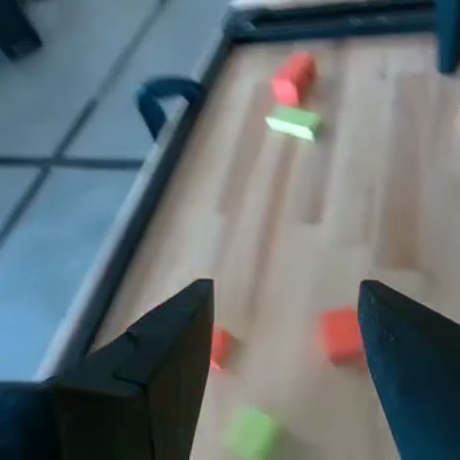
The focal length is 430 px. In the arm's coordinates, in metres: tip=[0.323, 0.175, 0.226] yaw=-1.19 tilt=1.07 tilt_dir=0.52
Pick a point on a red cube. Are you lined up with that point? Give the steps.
Red cube: at (341, 334)
Going straight down, the gripper lands: below the picture
Gap right in the picture ≈ 0.003 m
Gap up in the picture ≈ 0.089 m
Picture right, in the arm's axes = (cos(yaw), sin(yaw)) = (cos(-1.19), sin(-1.19)) = (0.372, -0.928)
Picture up, in the arm's axes = (-sin(yaw), cos(yaw)) = (0.928, 0.372)
Move = gap right * picture right + gap up * picture up = 0.003 * (0.372, -0.928) + 0.089 * (0.928, 0.372) = (0.084, 0.030) m
Target = tip + move = (0.323, 0.175) + (0.084, 0.030) = (0.407, 0.205) m
Distance to move = sqrt(0.084^2 + 0.030^2) = 0.089 m
Lined up (within 0.02 m)? 0.089 >= 0.02, so no
